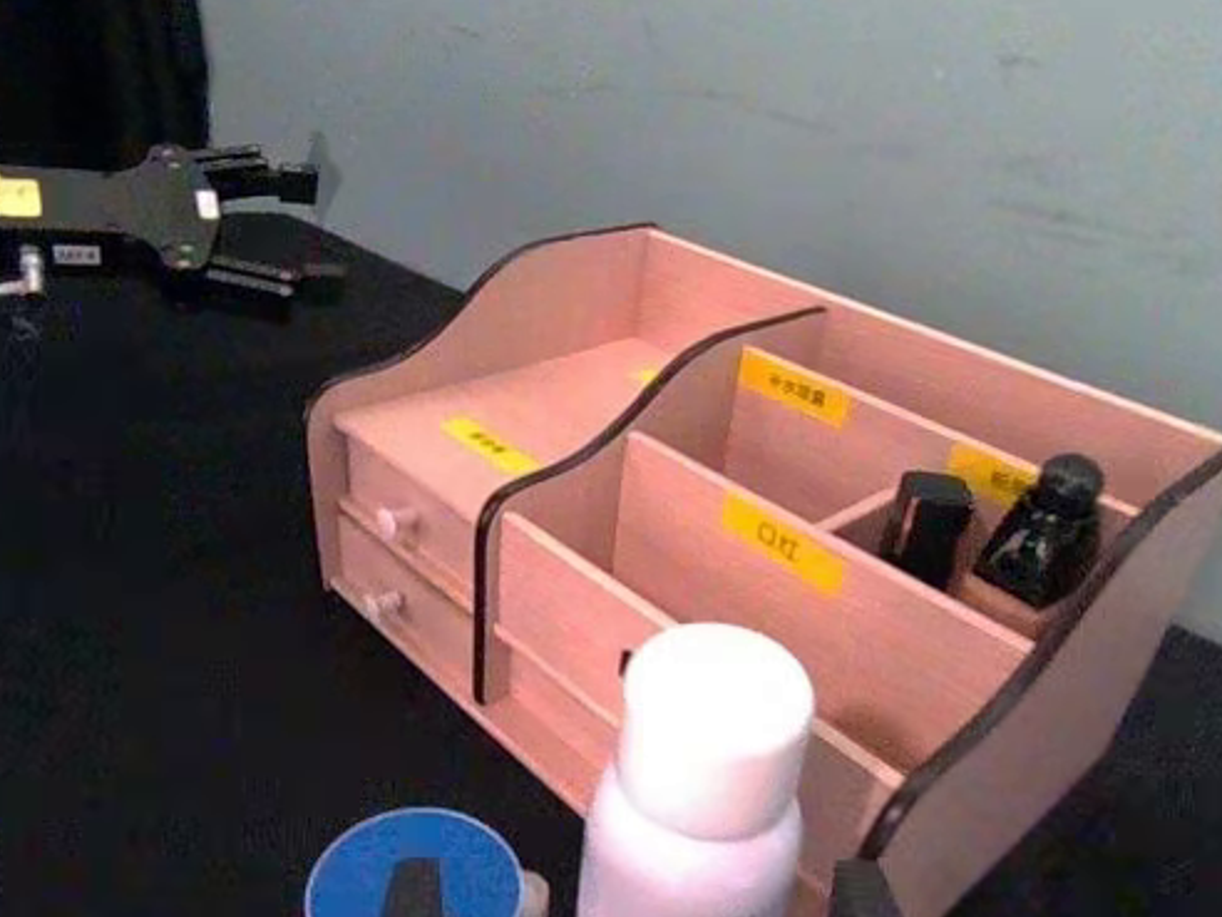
Prompt: Jaw opening for the white cap at pixel 716,729?
Response: Somewhere near 33mm.

Prompt: How far away does the blue lid at pixel 366,880 sit from the point where this was shot?
Response: It's 246mm away.

